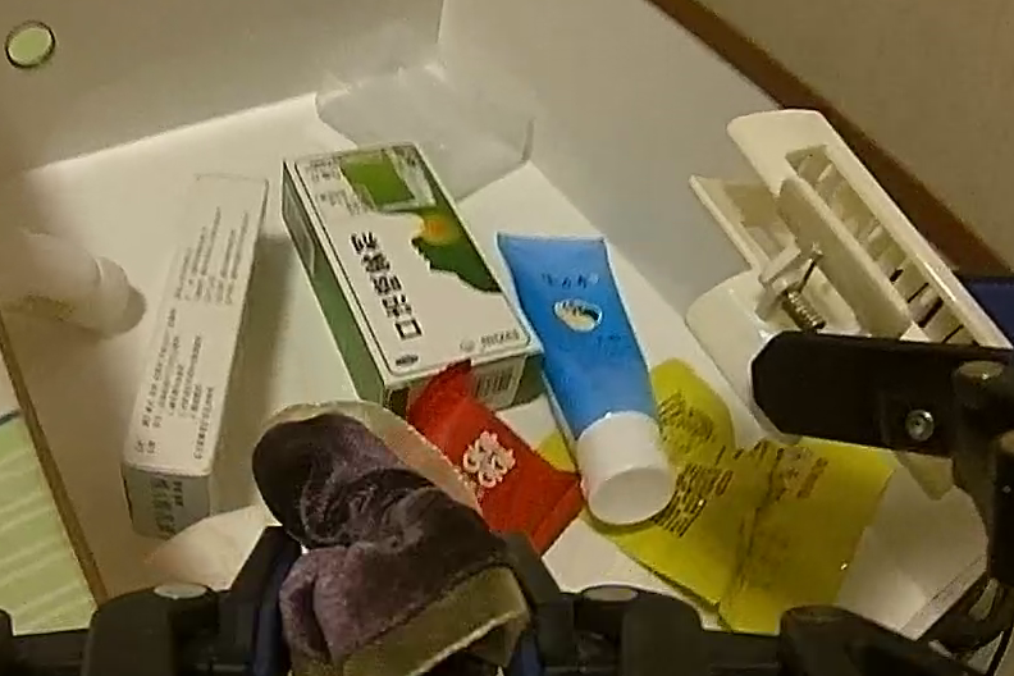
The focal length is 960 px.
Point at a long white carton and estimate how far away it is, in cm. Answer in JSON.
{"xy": [173, 432], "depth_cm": 26.3}
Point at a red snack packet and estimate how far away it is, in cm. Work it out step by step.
Location: (523, 496)
Edges: (422, 388), (561, 531)
Span in the image = sqrt((561 - 422)^2 + (531 - 388)^2) = 199 px
Real span: about 6.2 cm
Depth = focal length * real span / span in the image = 960 * 6.2 / 199 = 29.9 cm
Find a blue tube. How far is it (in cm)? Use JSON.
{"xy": [593, 362], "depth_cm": 32.7}
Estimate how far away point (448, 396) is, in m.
0.292
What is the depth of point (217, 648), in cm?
10.0
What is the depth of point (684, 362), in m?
0.350
